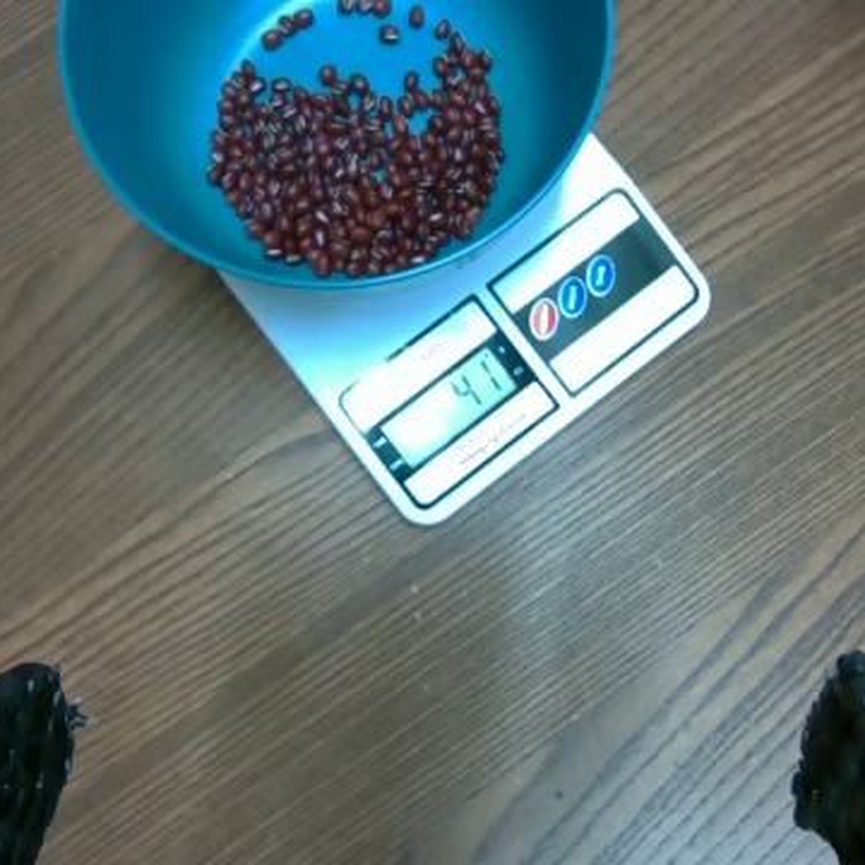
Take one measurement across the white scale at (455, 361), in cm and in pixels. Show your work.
Physical span ≈ 15.2 cm
Opposite edges: (320, 407), (628, 177)
Span in the image = √((628 − 320)² + (407 − 177)²) = 384 px
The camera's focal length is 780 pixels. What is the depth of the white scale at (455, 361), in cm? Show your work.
Depth = focal length × physical span ÷ span in the image = 780 × 15.2 ÷ 384 = 30.9 cm
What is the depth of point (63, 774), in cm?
9.7
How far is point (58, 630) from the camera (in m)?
0.309
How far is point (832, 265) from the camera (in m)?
0.328
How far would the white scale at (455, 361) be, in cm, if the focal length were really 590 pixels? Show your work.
Depth = focal length × physical span ÷ span in the image = 590 × 15.2 ÷ 384 = 23.4 cm
